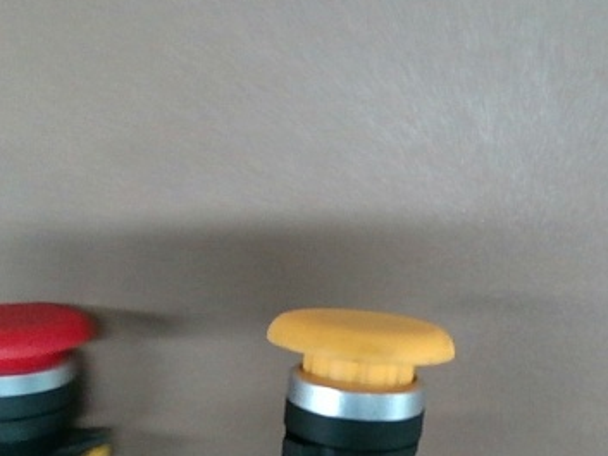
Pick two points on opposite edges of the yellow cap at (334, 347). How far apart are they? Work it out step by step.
True span ~ 3.8 cm
Endpoints: (271, 341), (448, 359)
Span in the image = sqrt((448 - 271)**2 + (359 - 341)**2) = 178 px
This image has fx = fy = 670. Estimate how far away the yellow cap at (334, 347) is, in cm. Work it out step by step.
Distance = focal length * true span / span in the image = 670 * 3.8 / 178 = 14.3 cm
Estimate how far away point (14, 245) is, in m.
0.19
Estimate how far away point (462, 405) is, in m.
0.20
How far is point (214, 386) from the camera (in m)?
0.20
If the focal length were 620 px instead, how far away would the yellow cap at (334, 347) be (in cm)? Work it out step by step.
Distance = focal length * true span / span in the image = 620 * 3.8 / 178 = 13.2 cm
